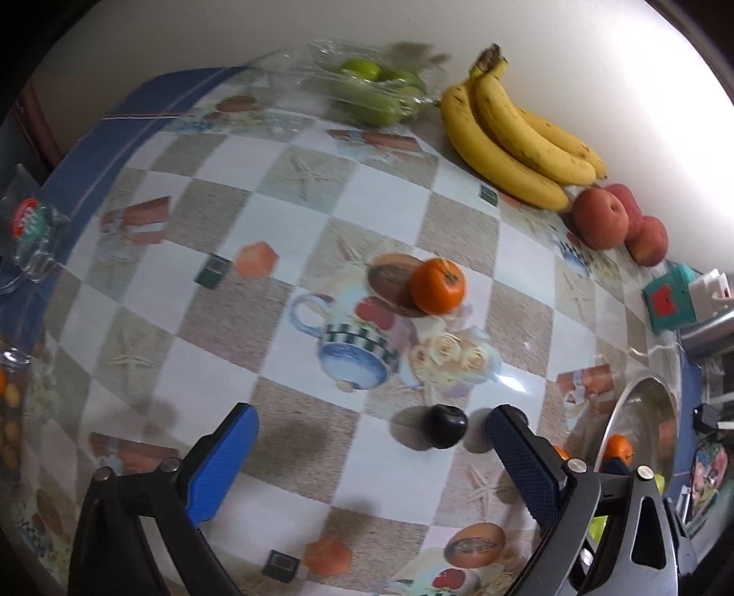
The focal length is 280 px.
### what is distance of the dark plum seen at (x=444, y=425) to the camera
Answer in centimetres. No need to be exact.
15 centimetres

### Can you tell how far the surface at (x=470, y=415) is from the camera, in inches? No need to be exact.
7 inches

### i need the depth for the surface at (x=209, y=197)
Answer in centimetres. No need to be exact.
19 centimetres

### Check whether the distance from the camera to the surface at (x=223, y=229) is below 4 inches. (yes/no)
no

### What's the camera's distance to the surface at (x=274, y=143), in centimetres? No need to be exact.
21 centimetres

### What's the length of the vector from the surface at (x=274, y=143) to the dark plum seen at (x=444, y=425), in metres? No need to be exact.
0.27 metres

